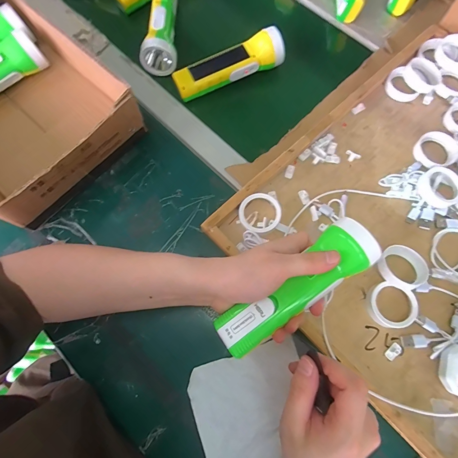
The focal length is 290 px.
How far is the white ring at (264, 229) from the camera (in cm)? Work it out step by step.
Opposite edges: (238, 213), (281, 213)
True size: about 5.6 cm
Size in the image = 281 - 238 = 43 px
Depth = focal length * true size / size in the image = 290 * 5.6 / 43 = 37.8 cm
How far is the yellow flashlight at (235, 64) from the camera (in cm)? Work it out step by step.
Opposite edges: (177, 89), (284, 41)
True size: about 17.6 cm
Size in the image = sqrt((284 - 177)^2 + (89 - 41)^2) = 117 px
Depth = focal length * true size / size in the image = 290 * 17.6 / 117 = 43.6 cm
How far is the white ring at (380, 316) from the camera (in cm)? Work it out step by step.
Opposite edges: (367, 304), (418, 304)
True size: about 5.9 cm
Size in the image = 418 - 367 = 51 px
Depth = focal length * true size / size in the image = 290 * 5.9 / 51 = 33.5 cm
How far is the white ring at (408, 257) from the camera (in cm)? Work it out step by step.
Opposite edges: (381, 256), (428, 279)
True size: about 6.3 cm
Size in the image = sqrt((428 - 381)^2 + (279 - 256)^2) = 52 px
Depth = focal length * true size / size in the image = 290 * 6.3 / 52 = 35.1 cm
